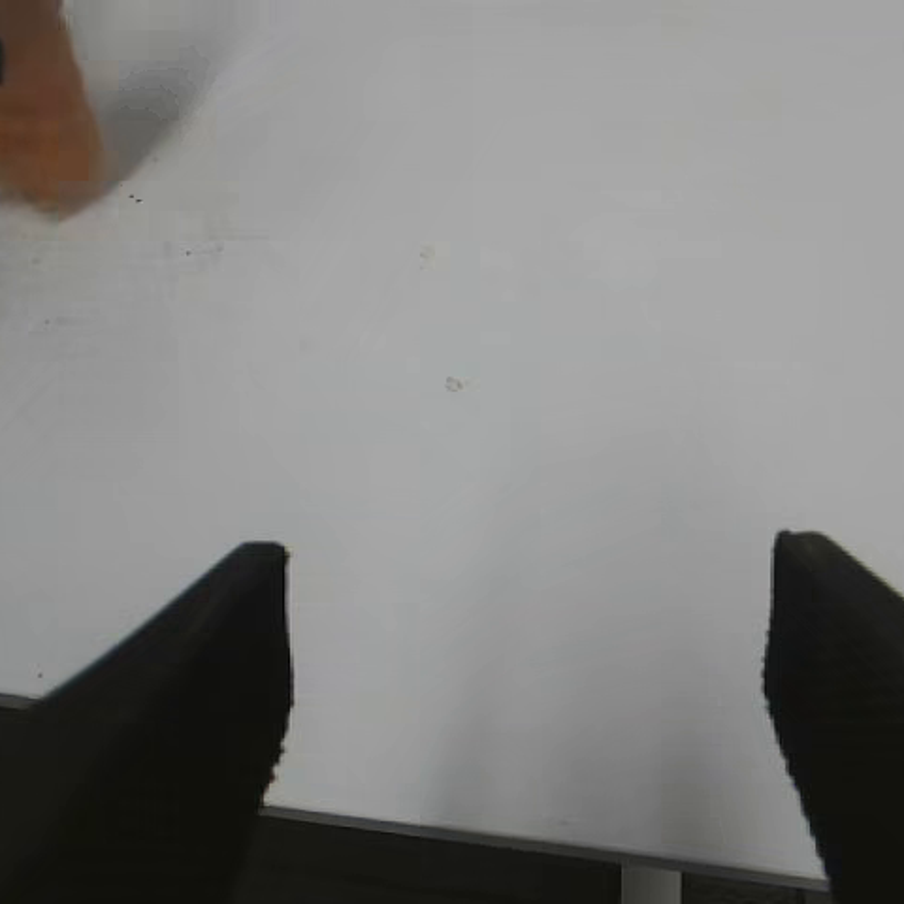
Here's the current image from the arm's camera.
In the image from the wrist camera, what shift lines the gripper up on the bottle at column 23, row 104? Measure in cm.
22.7 centimeters left and 2.8 centimeters up.
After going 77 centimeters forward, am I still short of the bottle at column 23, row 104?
no
